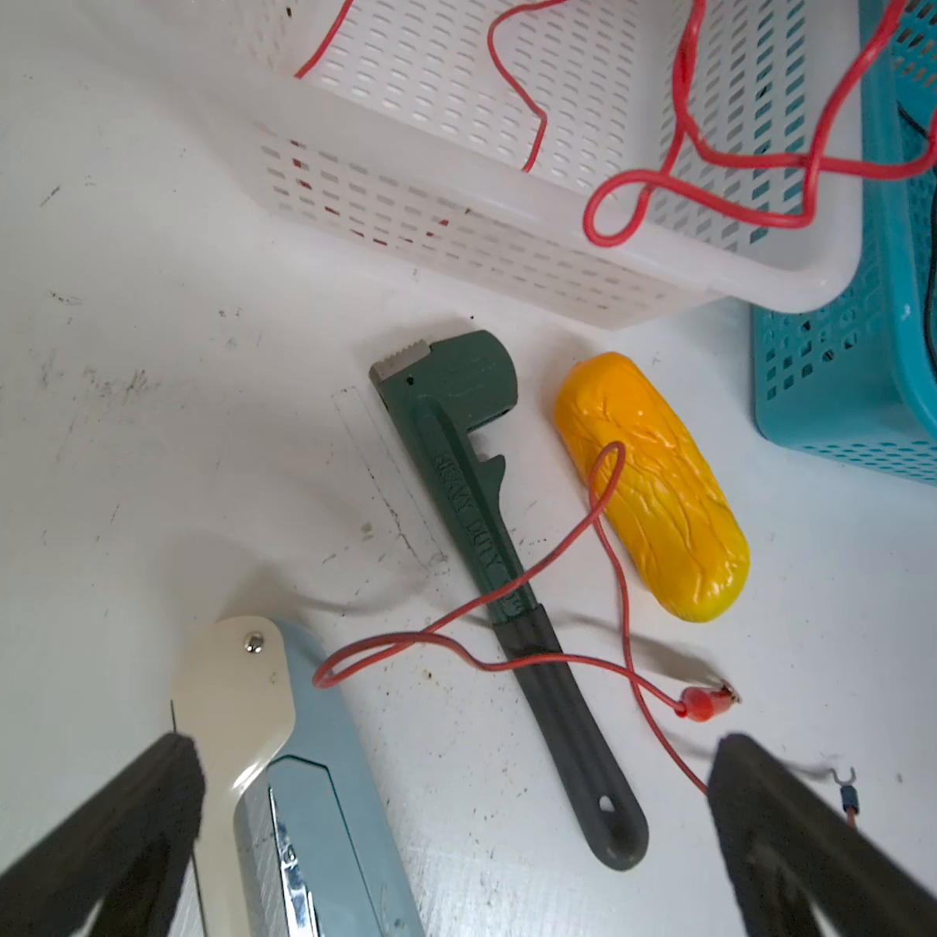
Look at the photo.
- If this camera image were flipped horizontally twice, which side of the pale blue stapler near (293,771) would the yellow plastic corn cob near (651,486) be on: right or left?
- Right
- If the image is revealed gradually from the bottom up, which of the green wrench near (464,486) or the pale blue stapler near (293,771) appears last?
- The green wrench
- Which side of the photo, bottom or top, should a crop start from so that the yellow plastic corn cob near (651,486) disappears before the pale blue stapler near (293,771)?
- Top
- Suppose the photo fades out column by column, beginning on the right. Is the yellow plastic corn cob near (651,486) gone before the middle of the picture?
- Yes
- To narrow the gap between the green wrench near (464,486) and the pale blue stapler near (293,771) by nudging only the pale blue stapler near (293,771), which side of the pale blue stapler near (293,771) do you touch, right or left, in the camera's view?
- Left
